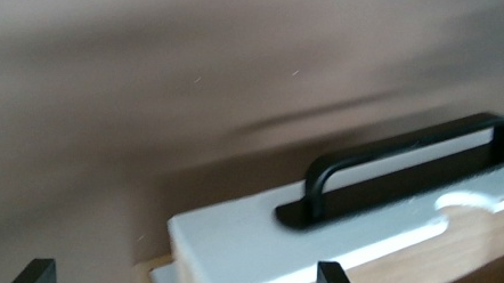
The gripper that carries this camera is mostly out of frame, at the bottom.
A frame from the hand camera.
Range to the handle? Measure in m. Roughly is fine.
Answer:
Approx. 0.27 metres
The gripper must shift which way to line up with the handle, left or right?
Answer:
Right
